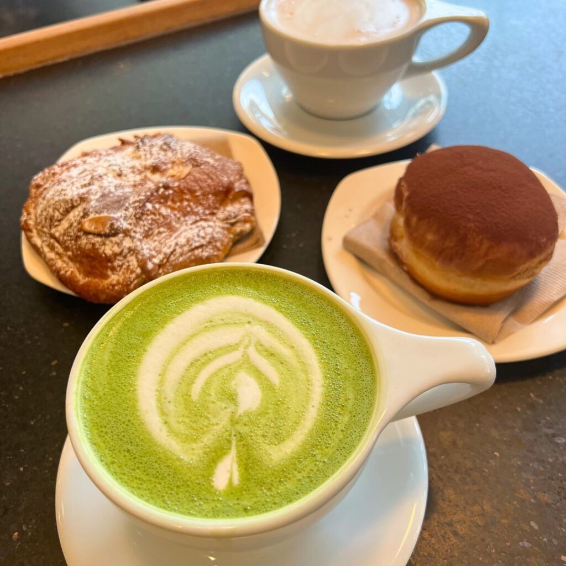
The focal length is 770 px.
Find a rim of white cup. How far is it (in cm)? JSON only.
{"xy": [237, 523], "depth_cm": 23.5}
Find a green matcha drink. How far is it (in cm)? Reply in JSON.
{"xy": [227, 393], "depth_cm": 26.9}
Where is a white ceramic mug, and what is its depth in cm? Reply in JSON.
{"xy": [396, 399], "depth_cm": 25.7}
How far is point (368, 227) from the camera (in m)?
0.39
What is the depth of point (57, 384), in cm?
35.8
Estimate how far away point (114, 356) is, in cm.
27.4
